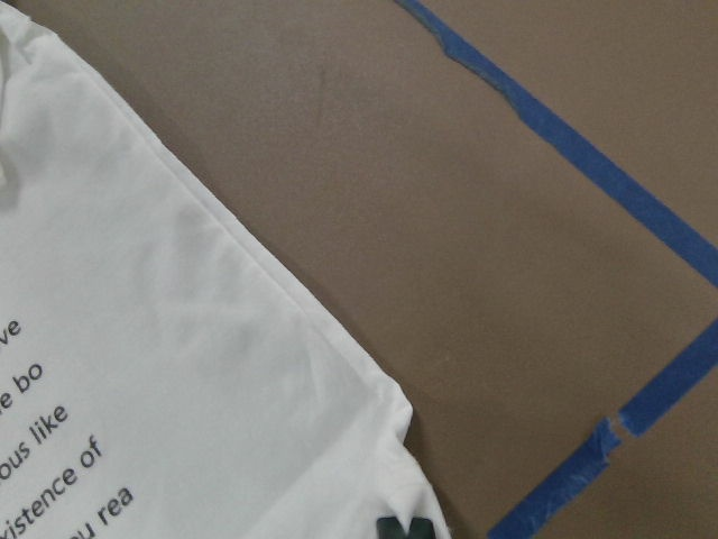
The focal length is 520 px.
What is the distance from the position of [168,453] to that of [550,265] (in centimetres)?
16.0

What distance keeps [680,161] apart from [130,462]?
0.233 m

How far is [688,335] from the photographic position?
17.2cm

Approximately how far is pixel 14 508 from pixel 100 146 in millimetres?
155

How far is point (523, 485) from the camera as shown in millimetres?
175

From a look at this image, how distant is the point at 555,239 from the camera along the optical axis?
0.611 ft

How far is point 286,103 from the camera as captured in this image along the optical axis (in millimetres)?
219

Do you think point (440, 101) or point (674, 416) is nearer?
point (674, 416)

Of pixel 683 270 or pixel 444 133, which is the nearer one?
pixel 683 270

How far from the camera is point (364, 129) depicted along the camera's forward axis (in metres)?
0.209

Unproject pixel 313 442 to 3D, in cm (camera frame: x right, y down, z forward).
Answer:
(-1.7, 6.4, 18.9)

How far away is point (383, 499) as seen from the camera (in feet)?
0.563

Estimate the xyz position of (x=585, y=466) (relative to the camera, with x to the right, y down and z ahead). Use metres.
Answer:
(0.075, 0.066, 0.172)

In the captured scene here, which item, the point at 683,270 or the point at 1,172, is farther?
the point at 1,172

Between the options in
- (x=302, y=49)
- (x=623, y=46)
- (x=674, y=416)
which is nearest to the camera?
(x=674, y=416)

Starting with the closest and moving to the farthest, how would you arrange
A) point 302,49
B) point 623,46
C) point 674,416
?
point 674,416
point 623,46
point 302,49

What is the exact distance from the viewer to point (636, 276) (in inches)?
7.03

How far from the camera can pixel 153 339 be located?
21.0 centimetres

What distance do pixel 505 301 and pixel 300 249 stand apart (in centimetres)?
8.1

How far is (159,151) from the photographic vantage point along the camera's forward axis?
0.731 ft

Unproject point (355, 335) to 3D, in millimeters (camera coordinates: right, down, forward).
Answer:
(-2, 26, 197)

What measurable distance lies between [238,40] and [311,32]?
0.034 metres

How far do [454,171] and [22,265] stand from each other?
193 mm
